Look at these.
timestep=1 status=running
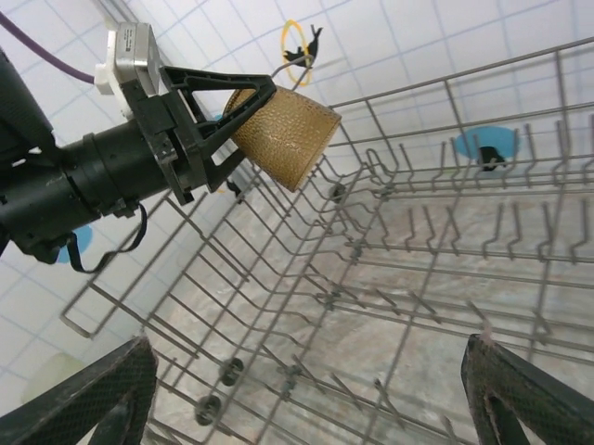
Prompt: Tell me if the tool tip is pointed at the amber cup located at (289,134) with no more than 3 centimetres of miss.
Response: Yes.

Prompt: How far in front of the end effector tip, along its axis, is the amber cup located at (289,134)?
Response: 19.7 centimetres.

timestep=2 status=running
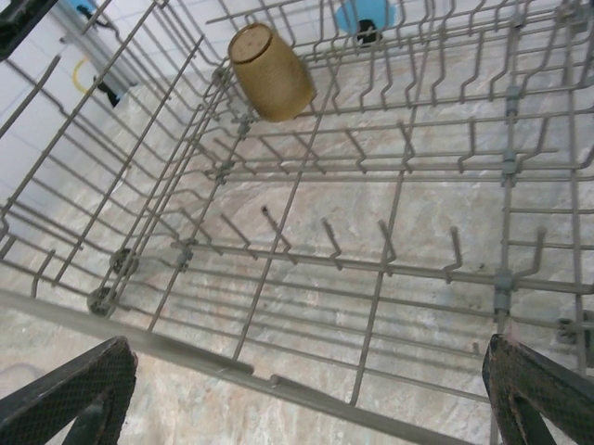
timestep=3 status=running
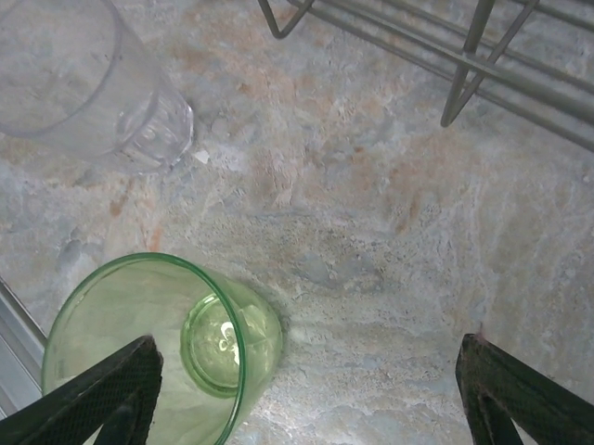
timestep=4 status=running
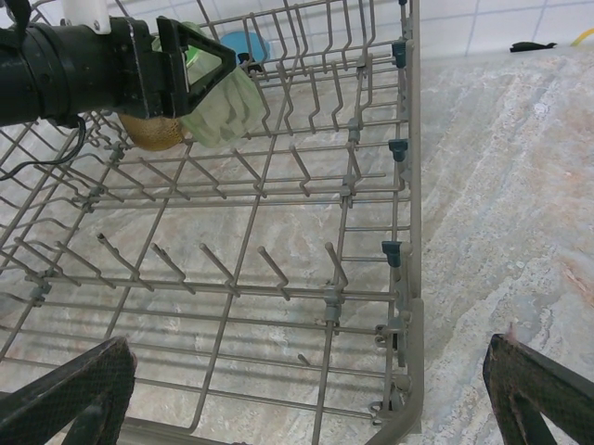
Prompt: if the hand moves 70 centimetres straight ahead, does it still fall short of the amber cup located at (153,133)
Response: No.

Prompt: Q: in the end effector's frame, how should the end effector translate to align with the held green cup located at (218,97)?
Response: Left 7.9 centimetres / up 3.2 centimetres.

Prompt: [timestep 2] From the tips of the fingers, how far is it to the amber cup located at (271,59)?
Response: 31.5 centimetres.

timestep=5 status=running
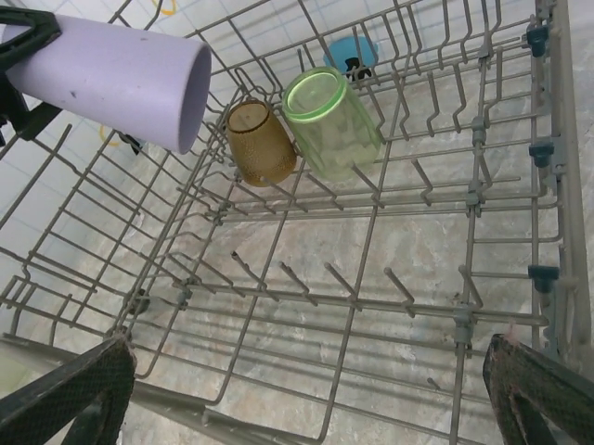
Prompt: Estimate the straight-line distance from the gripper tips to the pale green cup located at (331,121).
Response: 26.9 centimetres.

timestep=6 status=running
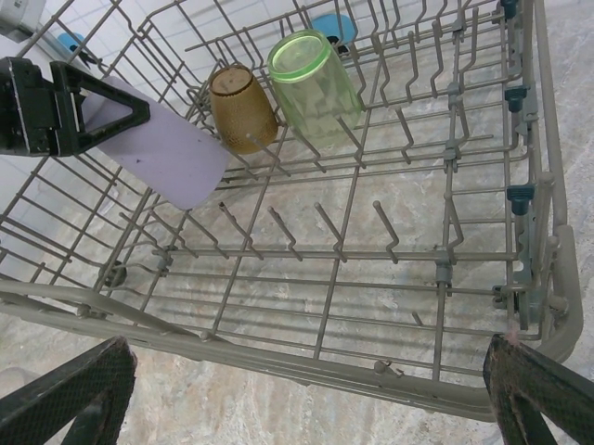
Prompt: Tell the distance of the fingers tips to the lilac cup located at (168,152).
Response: 29.2 centimetres.

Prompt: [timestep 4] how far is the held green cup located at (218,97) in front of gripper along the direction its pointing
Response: 26.9 centimetres.

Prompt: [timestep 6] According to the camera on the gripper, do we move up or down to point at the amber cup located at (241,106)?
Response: Up.

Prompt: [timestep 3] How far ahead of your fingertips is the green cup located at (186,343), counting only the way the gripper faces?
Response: 9.4 centimetres.

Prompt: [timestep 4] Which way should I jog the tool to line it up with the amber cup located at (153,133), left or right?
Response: Left.

